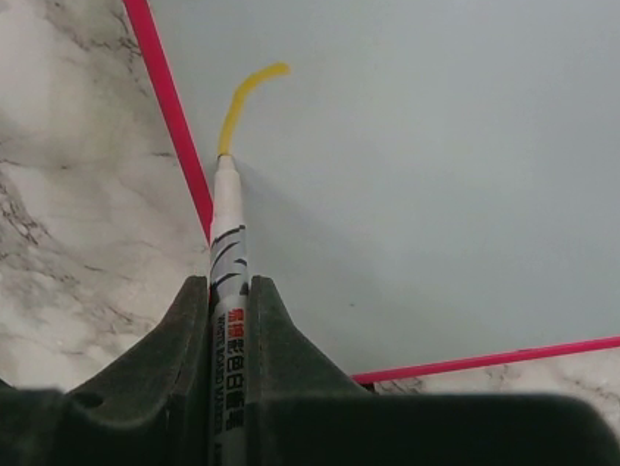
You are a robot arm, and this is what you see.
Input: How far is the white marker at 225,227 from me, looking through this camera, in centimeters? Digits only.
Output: 15.4
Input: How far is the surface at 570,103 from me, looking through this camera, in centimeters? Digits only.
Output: 17.7
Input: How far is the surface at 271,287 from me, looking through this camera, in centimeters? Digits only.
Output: 13.9
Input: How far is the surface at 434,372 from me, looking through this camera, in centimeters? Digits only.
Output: 25.9
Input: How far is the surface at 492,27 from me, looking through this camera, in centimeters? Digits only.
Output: 15.9
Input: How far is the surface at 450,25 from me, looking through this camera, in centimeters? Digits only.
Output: 15.8
